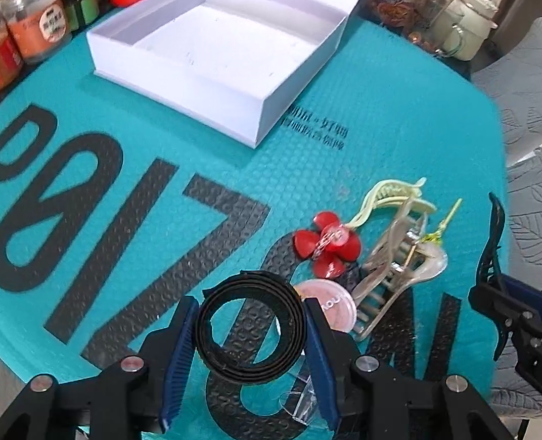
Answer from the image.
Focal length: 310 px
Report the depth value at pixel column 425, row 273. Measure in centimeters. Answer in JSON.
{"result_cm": 19.3}
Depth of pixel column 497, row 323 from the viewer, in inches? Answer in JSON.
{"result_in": 5.6}
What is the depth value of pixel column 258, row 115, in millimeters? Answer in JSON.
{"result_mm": 243}
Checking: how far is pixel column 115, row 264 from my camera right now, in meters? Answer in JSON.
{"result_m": 0.210}
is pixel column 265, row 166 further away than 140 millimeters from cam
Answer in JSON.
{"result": true}
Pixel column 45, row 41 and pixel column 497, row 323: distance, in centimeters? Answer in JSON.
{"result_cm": 54.2}
